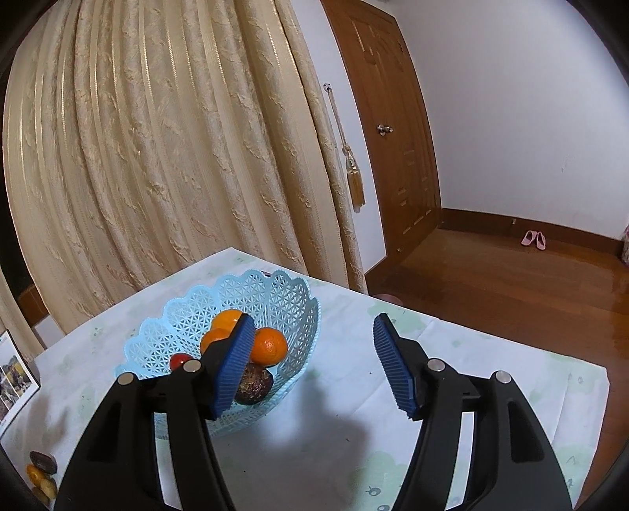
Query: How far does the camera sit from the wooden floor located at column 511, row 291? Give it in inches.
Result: 43.6 in
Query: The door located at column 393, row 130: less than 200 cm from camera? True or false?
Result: true
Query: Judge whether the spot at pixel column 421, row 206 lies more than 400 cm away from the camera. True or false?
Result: false
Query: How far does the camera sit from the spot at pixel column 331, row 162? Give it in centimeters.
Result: 87.7 cm
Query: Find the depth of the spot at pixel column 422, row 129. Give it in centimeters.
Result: 169.1 cm
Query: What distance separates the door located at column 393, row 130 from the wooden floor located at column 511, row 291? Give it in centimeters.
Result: 131.4 cm
